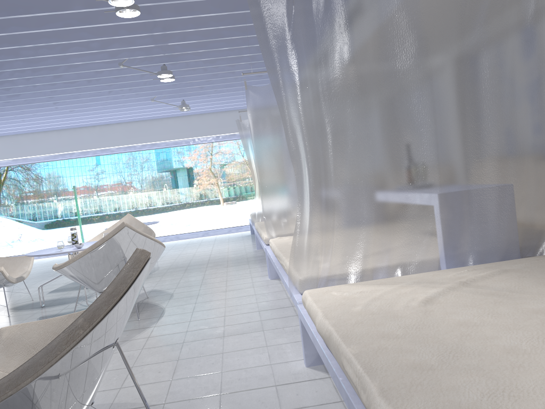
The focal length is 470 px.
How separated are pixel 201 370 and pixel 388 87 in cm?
172

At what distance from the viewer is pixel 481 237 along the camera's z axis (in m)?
2.43

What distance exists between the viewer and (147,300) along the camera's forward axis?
4281mm

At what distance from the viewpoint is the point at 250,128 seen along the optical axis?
14.7 ft

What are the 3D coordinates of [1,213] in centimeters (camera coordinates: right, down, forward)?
(-622, 21, 1082)

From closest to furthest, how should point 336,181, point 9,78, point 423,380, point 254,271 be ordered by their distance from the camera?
point 423,380 → point 336,181 → point 254,271 → point 9,78

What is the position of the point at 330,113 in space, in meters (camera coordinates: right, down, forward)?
(0.29, -0.45, 2.34)

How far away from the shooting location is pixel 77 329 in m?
1.25

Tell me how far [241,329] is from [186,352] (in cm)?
43

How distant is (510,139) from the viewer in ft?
7.84

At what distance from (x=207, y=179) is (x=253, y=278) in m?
6.81

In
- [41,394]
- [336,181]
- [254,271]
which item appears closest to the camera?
[41,394]

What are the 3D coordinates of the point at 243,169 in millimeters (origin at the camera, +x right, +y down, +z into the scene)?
(-692, -845, 11267)

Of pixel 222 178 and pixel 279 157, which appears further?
pixel 222 178

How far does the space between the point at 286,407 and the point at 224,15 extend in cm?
373

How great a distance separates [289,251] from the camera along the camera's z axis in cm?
345

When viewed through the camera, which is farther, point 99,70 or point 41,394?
point 99,70

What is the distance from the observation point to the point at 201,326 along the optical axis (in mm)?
3218

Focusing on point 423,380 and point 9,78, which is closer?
point 423,380

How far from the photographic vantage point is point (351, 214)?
2.36 m

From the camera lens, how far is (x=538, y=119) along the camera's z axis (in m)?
2.45

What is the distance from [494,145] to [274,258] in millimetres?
1968

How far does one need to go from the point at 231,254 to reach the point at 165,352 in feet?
12.3
